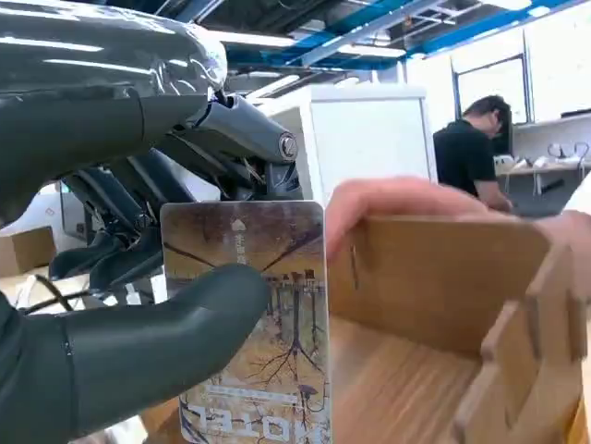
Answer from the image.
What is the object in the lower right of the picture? An open wooden box
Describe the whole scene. A dark robotic hand holds a card printed with upside-down trees and the word MOTEL, also upside down. Beside it, a person's hand grips the edge of an open wooden box. Behind them is a bright workshop-like room with a white cabinet and a dark-haired person in a black shirt.
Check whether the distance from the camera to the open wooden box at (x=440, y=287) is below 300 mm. Yes.
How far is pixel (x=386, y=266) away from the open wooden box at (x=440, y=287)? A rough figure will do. 30 mm.
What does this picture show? A dark robotic hand is holding a printed card next to an open wooden box that a person is gripping, in a bright indoor workspace.
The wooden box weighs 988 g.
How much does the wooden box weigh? 988 g
